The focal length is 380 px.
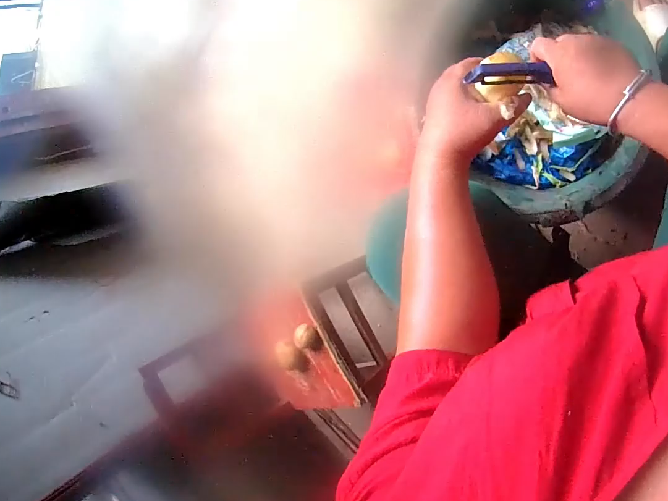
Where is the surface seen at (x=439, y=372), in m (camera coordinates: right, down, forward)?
(0.078, 0.095, 0.276)

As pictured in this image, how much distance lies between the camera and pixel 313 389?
84.1cm

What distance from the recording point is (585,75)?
232mm

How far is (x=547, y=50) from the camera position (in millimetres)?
257

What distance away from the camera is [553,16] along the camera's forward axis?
0.43 meters

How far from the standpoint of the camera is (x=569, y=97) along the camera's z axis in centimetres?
25.8

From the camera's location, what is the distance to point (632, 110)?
0.21m

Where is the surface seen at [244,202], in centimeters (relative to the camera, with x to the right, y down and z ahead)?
(-22.8, -11.4, 92.7)

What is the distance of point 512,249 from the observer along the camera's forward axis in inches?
16.48

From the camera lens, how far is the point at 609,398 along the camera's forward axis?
0.438ft

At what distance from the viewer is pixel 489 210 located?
0.42 metres

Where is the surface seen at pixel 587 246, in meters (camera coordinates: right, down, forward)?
(0.505, -0.005, 0.644)
